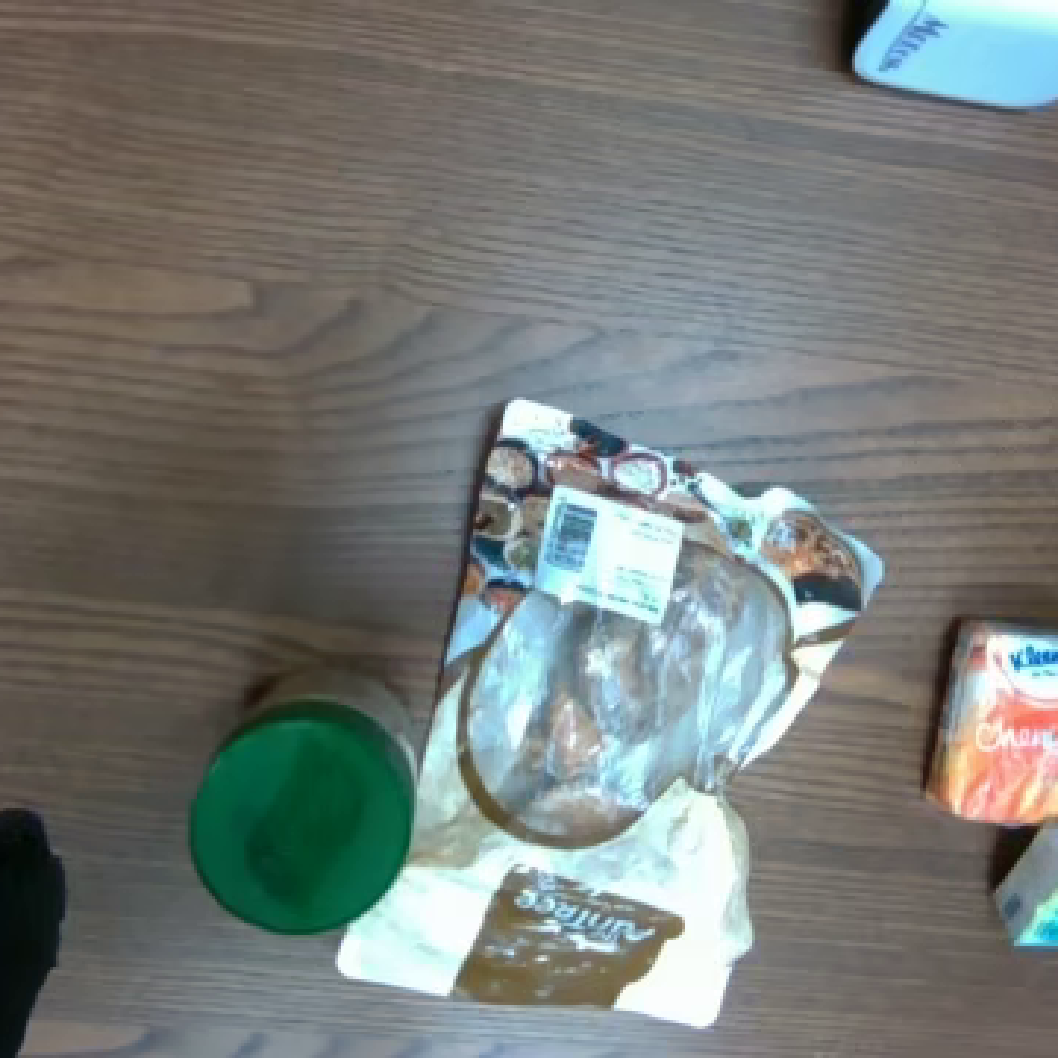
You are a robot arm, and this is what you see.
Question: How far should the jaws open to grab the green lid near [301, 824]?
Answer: ~0.063 m

